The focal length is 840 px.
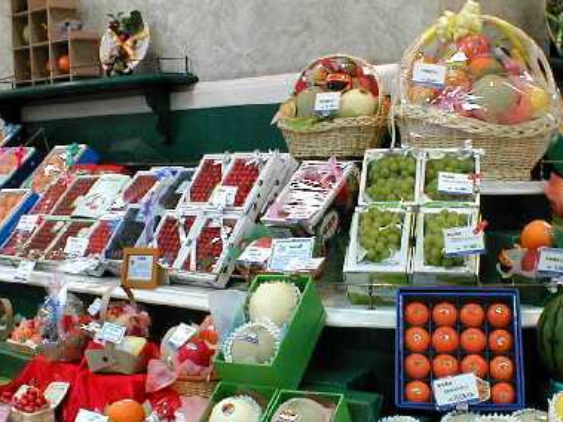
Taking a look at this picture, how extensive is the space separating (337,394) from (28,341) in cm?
176

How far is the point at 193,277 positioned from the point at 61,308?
2.06 ft

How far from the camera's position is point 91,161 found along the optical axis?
5066 millimetres

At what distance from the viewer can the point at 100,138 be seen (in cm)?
536

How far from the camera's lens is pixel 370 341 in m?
2.74

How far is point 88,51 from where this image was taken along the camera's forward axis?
5387 millimetres

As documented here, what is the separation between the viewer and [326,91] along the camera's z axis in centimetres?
350

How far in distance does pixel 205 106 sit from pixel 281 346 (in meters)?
2.44

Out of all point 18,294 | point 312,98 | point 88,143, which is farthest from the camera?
point 88,143

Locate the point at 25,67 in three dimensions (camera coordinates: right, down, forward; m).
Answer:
(-1.76, -0.99, 5.90)

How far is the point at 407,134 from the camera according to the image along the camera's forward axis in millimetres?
3186

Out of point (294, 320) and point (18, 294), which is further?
point (18, 294)

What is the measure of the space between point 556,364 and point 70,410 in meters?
1.65

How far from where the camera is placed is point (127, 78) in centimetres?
474

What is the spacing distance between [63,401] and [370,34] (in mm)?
2200

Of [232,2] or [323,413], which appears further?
[232,2]

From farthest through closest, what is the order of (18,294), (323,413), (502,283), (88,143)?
1. (88,143)
2. (18,294)
3. (502,283)
4. (323,413)

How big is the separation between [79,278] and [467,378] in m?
1.92

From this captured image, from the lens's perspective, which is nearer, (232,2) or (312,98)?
(312,98)

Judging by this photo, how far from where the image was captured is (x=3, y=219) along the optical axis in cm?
451

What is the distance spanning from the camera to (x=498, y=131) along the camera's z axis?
2.99 meters

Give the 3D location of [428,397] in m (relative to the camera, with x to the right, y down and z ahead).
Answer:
(0.43, 0.54, 2.41)

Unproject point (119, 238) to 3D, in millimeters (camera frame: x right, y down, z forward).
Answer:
(-702, 120, 3679)
